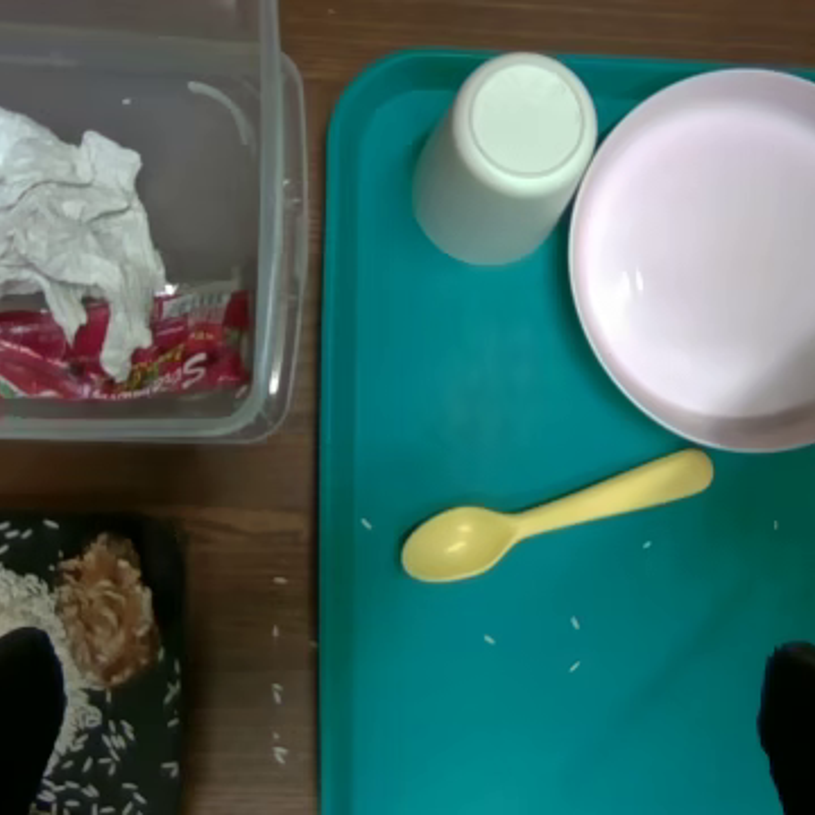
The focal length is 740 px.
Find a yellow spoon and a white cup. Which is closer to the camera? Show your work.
Yellow spoon: at (453, 546), depth: about 35.0 cm
White cup: at (510, 146), depth: about 27.9 cm
Depths: 27.9 < 35.0
Closer: white cup
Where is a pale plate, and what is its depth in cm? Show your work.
Pixel: (752, 241)
Edges: (751, 71), (751, 449)
Apparent size = 449 - 71 = 378 px
Actual size: about 18.7 cm
Distance from the camera = focal length * actual size / apparent size = 740 * 18.7 / 378 = 36.6 cm
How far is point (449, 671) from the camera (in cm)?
36.0
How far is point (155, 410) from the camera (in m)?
0.297
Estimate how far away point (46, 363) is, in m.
0.311
